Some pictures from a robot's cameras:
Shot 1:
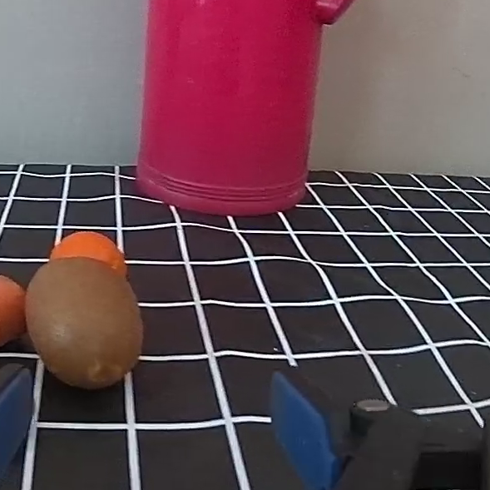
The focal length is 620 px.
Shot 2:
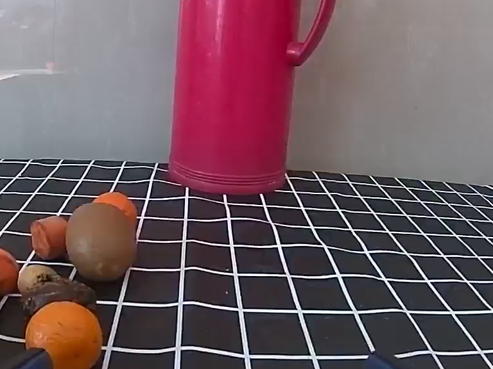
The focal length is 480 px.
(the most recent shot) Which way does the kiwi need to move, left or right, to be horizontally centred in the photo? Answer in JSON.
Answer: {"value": "right"}
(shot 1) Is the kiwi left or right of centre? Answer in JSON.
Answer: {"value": "left"}
